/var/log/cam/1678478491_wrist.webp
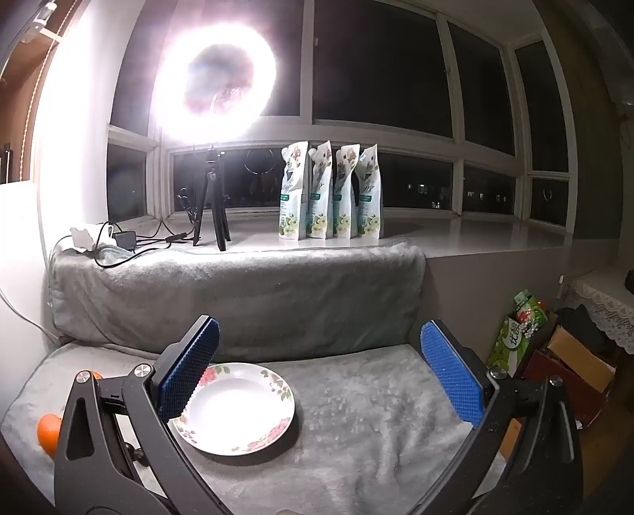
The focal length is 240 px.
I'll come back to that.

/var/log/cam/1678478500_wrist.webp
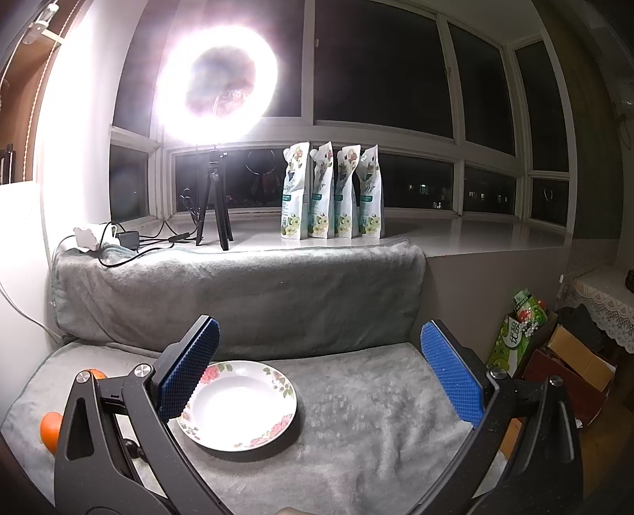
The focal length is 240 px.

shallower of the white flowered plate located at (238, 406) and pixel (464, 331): the white flowered plate located at (238, 406)
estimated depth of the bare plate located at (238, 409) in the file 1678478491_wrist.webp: 29.2 cm
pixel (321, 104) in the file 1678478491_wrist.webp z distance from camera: 105.0 cm
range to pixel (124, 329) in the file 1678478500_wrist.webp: 36.5 cm
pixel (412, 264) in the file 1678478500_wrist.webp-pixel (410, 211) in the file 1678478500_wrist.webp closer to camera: pixel (412, 264) in the file 1678478500_wrist.webp
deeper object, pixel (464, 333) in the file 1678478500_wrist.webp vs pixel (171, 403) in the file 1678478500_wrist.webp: pixel (464, 333) in the file 1678478500_wrist.webp
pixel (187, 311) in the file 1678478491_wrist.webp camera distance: 36.1 cm
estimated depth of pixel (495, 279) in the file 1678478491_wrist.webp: 48.3 cm
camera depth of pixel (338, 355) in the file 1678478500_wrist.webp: 43.4 cm
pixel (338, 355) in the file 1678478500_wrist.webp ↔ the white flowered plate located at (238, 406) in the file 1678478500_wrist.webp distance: 21.3 cm
